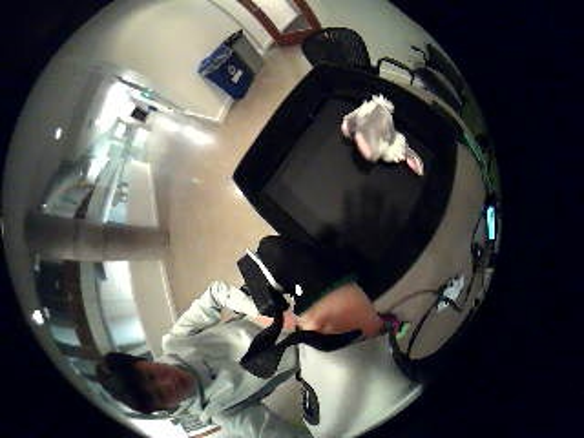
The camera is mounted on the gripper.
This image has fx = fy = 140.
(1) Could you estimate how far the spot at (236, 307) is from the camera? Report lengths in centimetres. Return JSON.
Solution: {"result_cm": 49.1}
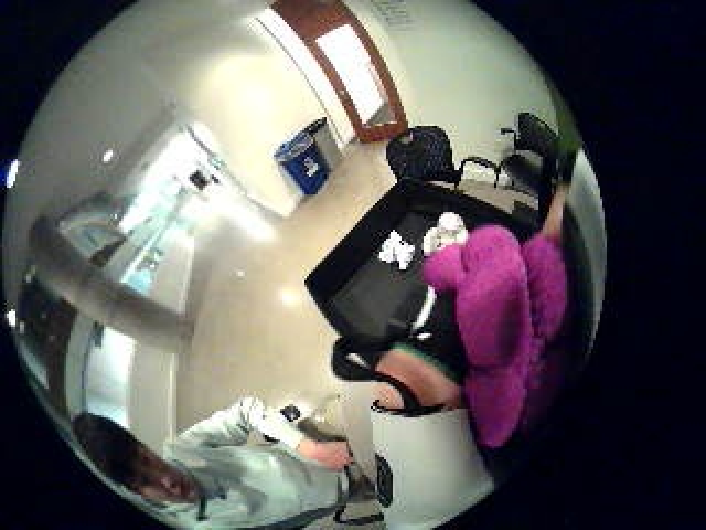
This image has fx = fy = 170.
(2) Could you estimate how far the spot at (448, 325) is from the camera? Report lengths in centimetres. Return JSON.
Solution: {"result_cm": 26.3}
